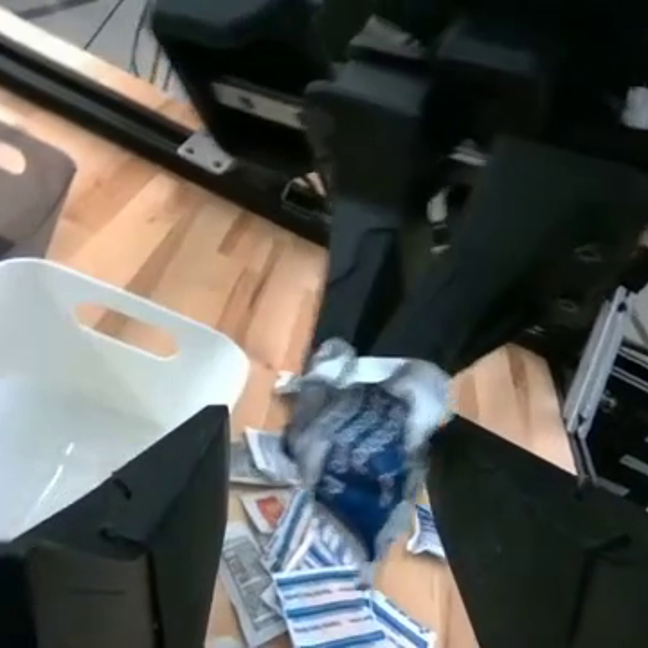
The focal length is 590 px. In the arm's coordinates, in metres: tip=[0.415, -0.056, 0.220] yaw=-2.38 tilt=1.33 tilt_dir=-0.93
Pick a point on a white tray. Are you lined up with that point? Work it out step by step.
White tray: at (38, 423)
Where the gripper would land if lowered vertically: (330, 431)
Gap right in the image ~ -0.063 m
Gap up in the image ~ 0.153 m
Image right, in the arm's axes = (cos(yaw), sin(yaw)) = (cos(-2.38), sin(-2.38)) = (-0.724, -0.690)
Image up, in the arm's axes = (-sin(yaw), cos(yaw)) = (0.690, -0.724)
Move = gap right * image right + gap up * image up = -0.063 * (-0.724, -0.690) + 0.153 * (0.690, -0.724) = (0.151, -0.067) m
Target = tip + move = (0.415, -0.056) + (0.151, -0.067) = (0.566, -0.123) m
Distance to move = sqrt(0.151**2 + (-0.067)**2) = 0.165 m
Lined up (within 0.02 m)? 0.165 >= 0.02, so no
